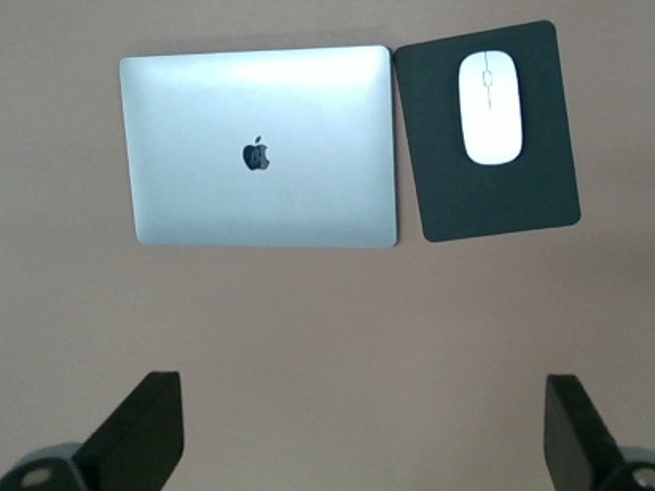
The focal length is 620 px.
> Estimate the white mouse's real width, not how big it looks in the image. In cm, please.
Around 5.6 cm across.
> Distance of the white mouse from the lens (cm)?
Approximately 61.0 cm.
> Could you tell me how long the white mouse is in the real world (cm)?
11.2 cm.
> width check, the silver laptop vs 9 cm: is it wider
yes
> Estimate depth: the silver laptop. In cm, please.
It's about 66.4 cm away.
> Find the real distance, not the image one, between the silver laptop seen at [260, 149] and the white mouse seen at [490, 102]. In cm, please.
Roughly 24.9 cm.
